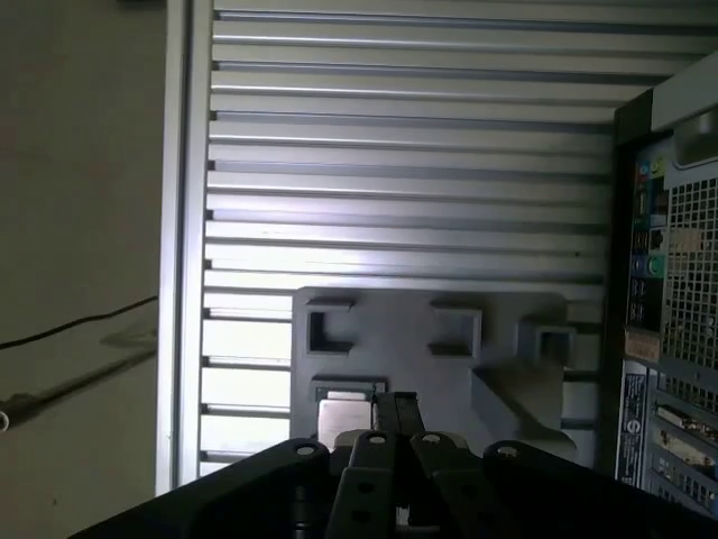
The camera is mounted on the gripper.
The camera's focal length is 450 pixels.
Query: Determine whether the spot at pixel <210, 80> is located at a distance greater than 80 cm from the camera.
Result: no
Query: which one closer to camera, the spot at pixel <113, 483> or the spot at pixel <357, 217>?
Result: It looks like the spot at pixel <357, 217> is nearer.
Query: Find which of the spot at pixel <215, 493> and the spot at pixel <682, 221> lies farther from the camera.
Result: The more distant is the spot at pixel <682, 221>.
